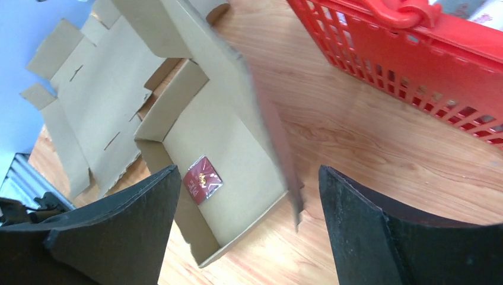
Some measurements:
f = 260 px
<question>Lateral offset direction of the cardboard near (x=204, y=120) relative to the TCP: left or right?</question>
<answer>Left</answer>
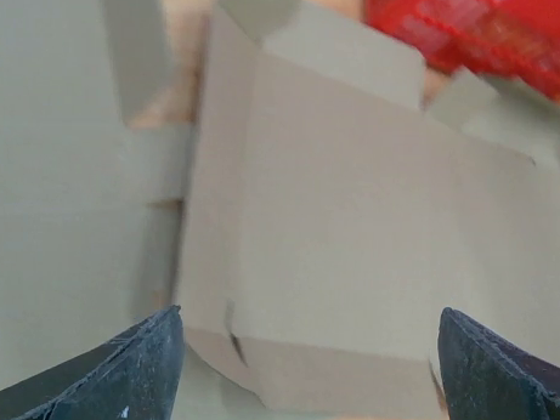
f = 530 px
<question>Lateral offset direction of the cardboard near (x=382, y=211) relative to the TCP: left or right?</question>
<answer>Right</answer>
